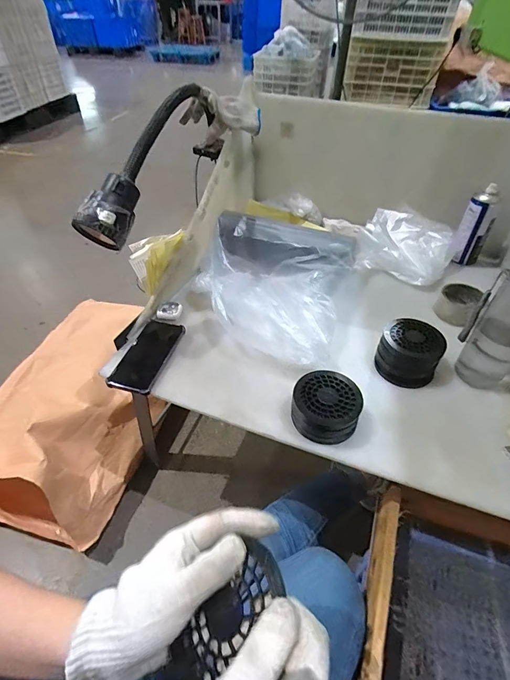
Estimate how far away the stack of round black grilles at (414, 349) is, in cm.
61.6
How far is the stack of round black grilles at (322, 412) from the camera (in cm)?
53.8
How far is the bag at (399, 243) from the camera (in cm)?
84.5
